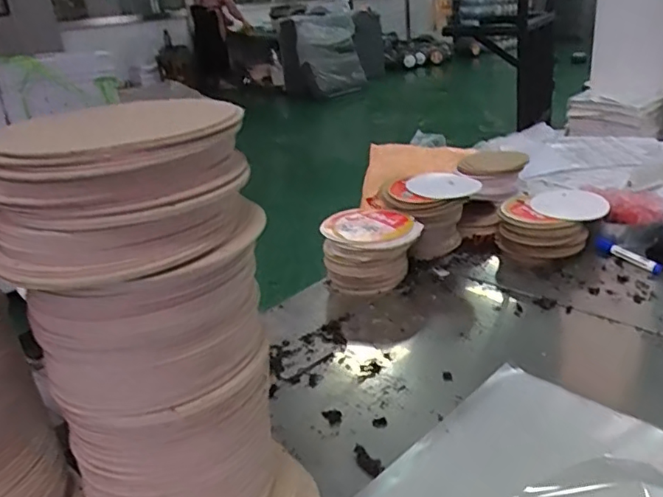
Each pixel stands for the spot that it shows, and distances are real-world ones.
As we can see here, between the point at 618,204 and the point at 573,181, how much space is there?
291 millimetres

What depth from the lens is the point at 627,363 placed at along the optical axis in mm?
746

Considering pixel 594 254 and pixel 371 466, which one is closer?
pixel 371 466

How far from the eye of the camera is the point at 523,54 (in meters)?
1.763

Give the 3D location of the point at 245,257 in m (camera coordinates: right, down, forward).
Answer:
(-0.060, 0.007, 0.414)

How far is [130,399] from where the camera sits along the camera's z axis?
399mm

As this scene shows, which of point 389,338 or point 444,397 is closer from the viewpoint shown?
point 444,397

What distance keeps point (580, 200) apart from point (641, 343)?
1.151 ft

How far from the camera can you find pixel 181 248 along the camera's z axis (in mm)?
364

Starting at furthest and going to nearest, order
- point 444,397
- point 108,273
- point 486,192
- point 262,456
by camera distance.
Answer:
point 486,192
point 444,397
point 262,456
point 108,273

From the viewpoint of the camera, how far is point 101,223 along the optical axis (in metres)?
0.342

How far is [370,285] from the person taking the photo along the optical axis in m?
0.946

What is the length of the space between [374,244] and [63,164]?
652mm

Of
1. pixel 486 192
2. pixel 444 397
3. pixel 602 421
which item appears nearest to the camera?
pixel 602 421

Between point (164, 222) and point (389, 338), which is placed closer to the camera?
point (164, 222)

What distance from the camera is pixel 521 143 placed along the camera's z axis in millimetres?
1650

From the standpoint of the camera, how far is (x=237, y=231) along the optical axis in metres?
0.408

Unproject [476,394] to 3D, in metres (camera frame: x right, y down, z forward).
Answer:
(0.179, 0.179, 0.702)

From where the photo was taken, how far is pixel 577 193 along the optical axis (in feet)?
3.530

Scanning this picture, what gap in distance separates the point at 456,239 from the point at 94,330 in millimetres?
811

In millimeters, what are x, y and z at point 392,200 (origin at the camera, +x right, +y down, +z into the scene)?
(111, -88, 1044)

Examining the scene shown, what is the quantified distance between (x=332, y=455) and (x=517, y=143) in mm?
1274

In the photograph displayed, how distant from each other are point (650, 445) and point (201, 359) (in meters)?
0.451
